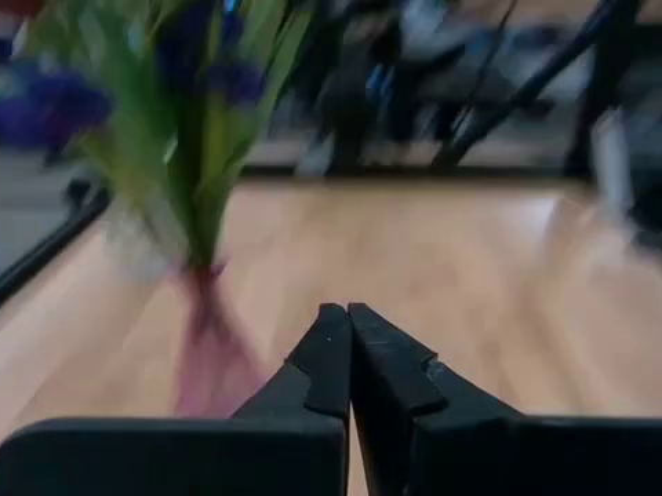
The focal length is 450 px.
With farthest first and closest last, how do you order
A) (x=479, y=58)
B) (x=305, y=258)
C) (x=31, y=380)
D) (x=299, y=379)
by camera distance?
(x=479, y=58) > (x=305, y=258) > (x=31, y=380) > (x=299, y=379)

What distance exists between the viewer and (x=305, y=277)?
487 mm

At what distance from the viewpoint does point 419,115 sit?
1.102 metres

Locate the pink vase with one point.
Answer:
(210, 346)

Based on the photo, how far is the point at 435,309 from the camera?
17.16 inches

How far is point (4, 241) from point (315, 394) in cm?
292.1

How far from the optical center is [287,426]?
35mm

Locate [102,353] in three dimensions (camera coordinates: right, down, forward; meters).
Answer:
(-0.204, 0.094, 0.384)

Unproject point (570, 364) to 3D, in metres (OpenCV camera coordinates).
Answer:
(0.187, 0.092, 0.360)

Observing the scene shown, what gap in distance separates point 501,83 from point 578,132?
377 millimetres

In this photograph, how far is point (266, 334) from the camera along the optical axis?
16.13 inches

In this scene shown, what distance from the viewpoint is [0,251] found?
7.431 feet

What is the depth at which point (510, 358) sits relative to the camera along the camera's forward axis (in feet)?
1.225

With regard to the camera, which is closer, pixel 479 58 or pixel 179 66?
pixel 179 66

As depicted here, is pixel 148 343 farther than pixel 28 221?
No

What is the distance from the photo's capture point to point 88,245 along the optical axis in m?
0.562

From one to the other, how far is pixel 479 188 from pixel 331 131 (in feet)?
0.788
